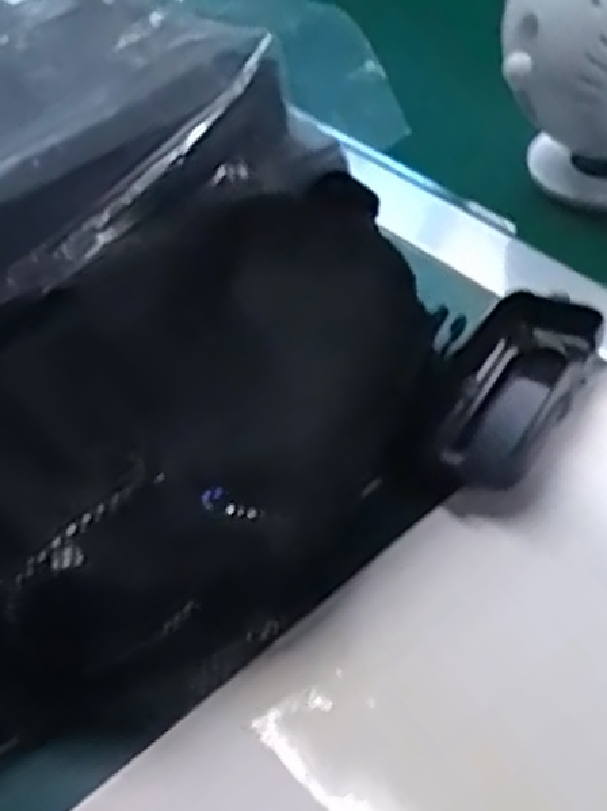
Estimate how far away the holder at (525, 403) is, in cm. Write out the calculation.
Edges: (570, 301), (444, 492)
True span ≈ 9.8 cm
Apparent span = sqrt((570 - 444)^2 + (492 - 301)^2) = 229 px
Focal length ≈ 1010 px
Depth = focal length * true span / apparent span = 1010 * 9.8 / 229 = 43.2 cm
